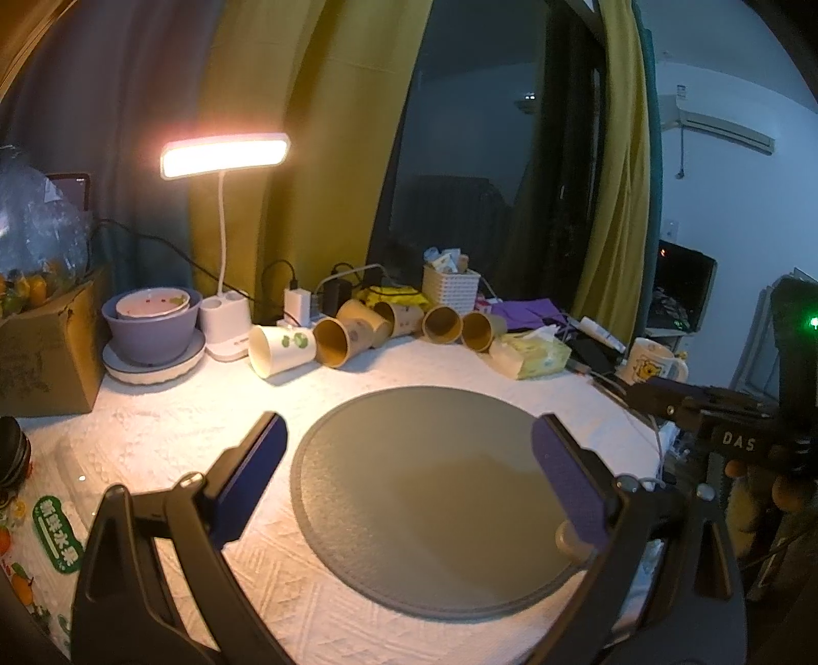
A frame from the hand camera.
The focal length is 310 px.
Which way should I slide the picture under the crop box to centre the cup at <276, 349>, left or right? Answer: right
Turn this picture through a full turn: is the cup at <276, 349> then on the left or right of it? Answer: left
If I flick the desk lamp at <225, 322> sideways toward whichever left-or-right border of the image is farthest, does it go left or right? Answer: right
